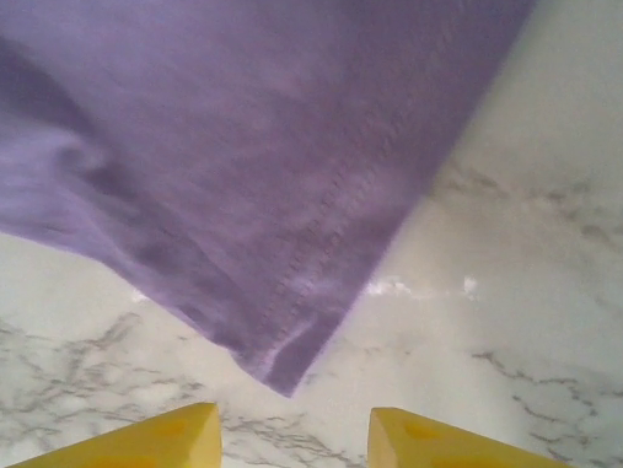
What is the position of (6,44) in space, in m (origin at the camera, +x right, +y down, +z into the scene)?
(-0.084, -0.052, 0.130)

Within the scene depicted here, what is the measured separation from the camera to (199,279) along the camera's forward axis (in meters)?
0.14

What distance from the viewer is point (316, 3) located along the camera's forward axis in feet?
0.37

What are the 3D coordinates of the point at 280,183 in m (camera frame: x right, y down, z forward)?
(-0.008, -0.013, 0.129)

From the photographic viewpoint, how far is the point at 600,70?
0.11m

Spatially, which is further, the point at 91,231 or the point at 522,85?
the point at 91,231

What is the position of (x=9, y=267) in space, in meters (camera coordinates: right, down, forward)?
(-0.099, 0.011, 0.153)

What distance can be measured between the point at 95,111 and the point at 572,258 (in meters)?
0.13

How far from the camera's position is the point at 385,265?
13.1 cm

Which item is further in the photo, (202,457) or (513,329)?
(513,329)

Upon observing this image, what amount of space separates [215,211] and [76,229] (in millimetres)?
45

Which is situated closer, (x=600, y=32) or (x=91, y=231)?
(x=600, y=32)

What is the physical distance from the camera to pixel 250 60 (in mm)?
120

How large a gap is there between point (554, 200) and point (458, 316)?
3.8 cm

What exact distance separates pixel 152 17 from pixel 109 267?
0.07 meters

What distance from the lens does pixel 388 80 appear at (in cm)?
11.6

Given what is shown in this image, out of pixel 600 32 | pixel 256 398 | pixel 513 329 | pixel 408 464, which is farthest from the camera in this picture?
pixel 256 398

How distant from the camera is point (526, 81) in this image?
112 mm

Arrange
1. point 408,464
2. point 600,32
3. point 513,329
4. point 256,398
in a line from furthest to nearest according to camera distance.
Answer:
point 256,398, point 513,329, point 600,32, point 408,464

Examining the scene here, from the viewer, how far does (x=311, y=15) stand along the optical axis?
0.377 ft

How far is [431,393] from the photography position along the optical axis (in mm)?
142

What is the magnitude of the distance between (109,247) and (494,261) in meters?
0.11

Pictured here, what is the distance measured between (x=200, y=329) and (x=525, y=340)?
9.3 centimetres
